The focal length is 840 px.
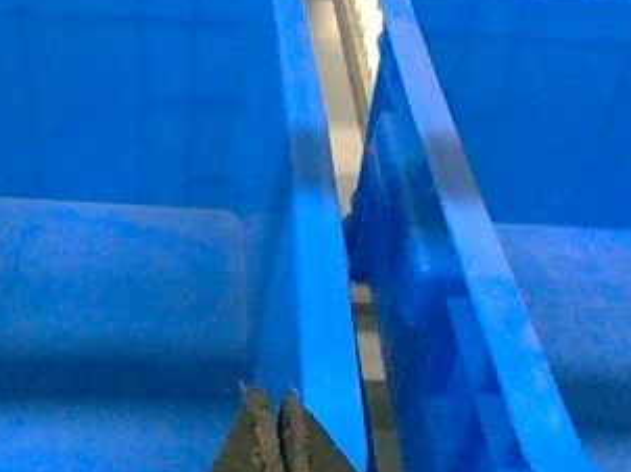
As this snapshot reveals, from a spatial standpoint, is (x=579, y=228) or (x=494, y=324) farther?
(x=579, y=228)

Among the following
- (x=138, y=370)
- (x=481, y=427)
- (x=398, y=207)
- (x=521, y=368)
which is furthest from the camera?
(x=138, y=370)

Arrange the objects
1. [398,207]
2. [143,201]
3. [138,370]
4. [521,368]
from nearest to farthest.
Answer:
[521,368] → [398,207] → [138,370] → [143,201]

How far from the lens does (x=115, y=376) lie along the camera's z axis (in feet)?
1.372

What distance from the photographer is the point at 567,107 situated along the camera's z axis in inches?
19.53

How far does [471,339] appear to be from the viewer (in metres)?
0.271

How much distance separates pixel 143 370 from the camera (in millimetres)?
422

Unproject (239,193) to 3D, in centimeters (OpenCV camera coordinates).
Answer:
(-4.6, -2.5, 50.2)

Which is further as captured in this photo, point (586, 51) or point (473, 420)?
point (586, 51)

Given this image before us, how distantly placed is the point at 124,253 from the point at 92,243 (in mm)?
21

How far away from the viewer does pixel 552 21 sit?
1.515 feet

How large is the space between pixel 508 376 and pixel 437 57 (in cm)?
27.1

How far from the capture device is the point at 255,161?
44.7 cm

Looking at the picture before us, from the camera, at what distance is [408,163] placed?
0.339 meters

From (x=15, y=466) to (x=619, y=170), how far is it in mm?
380

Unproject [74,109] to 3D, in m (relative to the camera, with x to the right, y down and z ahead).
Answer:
(-0.136, -0.071, 0.463)

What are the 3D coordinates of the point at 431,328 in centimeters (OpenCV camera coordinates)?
(4.0, 3.3, 30.3)

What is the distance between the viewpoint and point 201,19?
1.422ft

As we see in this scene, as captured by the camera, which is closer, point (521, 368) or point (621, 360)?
point (521, 368)

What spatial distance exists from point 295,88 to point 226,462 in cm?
27.8

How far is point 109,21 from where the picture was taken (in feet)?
1.409

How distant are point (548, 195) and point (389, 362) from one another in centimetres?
18.5

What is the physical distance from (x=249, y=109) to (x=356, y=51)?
309mm
